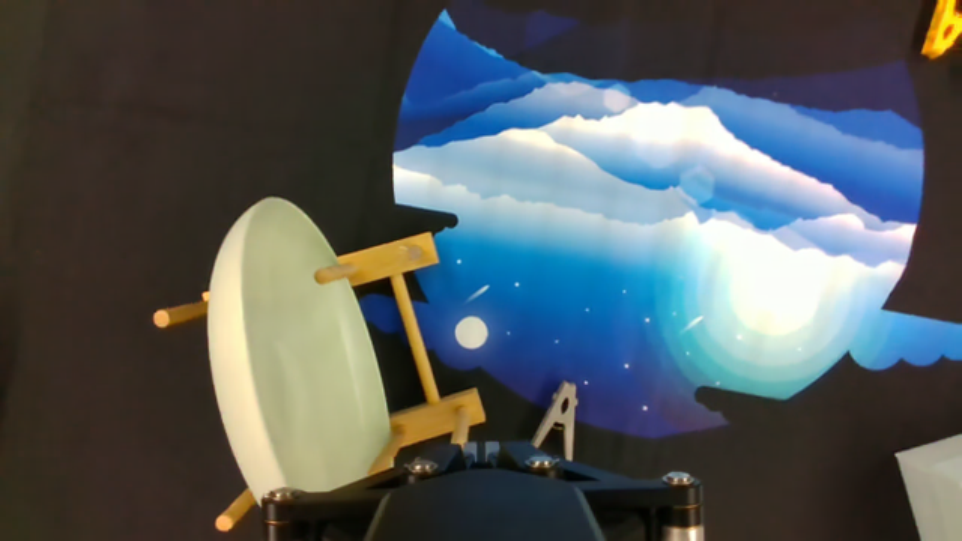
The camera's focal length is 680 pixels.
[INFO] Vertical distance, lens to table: 0.466m.
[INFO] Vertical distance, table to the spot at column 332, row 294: 0.029m.
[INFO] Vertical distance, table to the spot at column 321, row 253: 0.045m.
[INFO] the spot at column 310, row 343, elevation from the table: 0.053m.
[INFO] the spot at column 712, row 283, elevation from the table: 0.000m.
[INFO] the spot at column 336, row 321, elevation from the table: 0.025m.
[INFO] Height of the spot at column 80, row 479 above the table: 0.000m.
